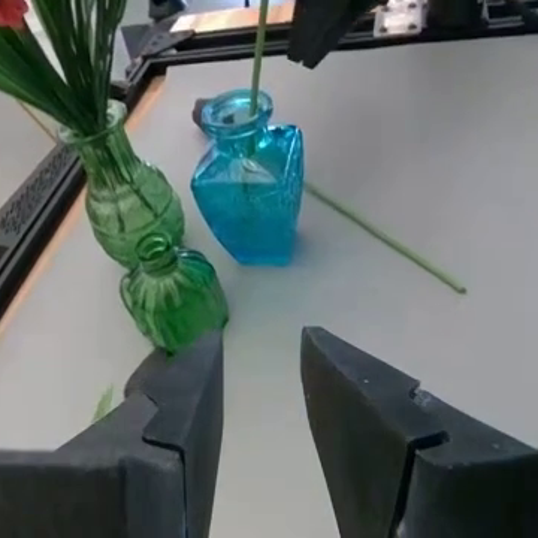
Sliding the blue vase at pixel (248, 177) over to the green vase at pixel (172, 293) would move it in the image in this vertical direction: down.
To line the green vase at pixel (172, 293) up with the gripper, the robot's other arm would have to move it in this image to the right.
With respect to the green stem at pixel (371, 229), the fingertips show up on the left side of the frame.
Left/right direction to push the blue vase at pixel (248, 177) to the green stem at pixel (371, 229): right.
